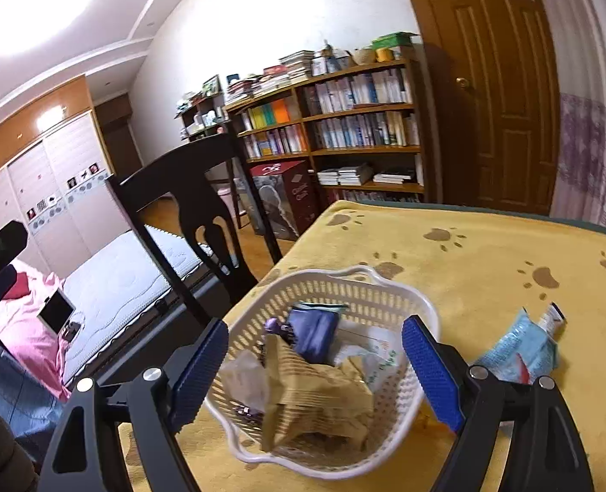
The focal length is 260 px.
yellow-covered table position in the image	(488, 258)
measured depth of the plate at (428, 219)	plate not visible
